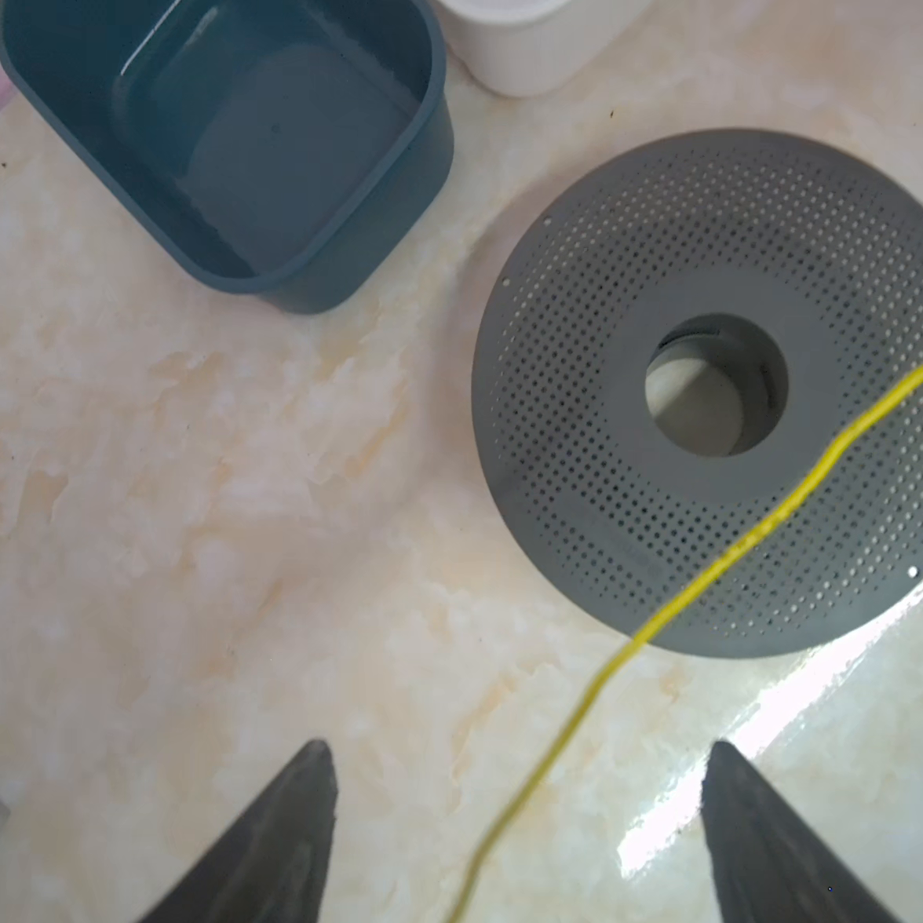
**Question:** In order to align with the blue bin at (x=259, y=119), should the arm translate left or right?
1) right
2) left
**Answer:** 2)

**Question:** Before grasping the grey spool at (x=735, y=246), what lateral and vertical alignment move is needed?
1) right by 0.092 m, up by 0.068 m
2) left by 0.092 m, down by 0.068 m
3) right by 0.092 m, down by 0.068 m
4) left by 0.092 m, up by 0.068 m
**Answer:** 1)

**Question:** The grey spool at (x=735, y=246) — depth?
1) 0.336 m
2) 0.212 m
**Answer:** 2)

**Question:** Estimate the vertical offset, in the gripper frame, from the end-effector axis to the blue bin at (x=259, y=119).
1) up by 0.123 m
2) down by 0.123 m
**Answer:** 1)

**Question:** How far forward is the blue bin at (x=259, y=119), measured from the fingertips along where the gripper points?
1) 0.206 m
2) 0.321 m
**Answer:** 2)

